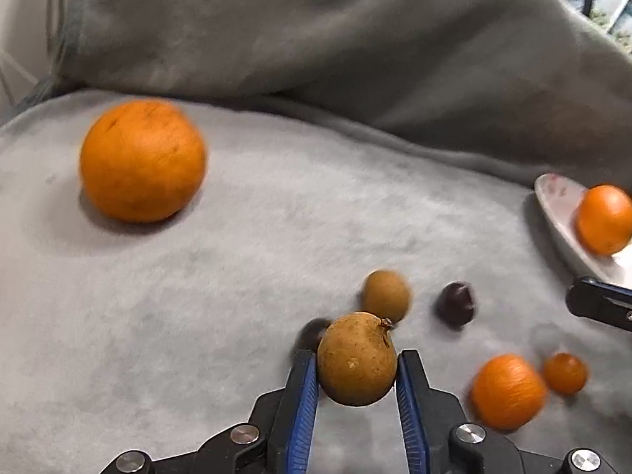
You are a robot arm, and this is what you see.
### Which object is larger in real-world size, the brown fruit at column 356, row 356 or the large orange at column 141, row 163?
large orange

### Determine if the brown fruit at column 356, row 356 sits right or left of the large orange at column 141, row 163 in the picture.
right

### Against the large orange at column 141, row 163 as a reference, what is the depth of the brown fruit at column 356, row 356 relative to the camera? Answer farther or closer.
closer

